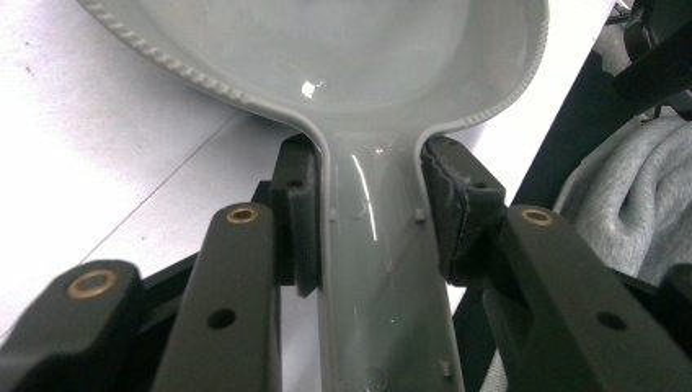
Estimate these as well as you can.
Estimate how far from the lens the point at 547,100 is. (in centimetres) approx. 18.0 cm
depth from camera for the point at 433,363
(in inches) approx. 2.9 in
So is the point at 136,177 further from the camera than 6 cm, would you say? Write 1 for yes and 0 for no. 1
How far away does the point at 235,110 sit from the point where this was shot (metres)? approx. 0.120 m
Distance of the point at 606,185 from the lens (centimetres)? approx. 23.7 cm
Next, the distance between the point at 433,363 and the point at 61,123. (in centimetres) approx. 11.9 cm
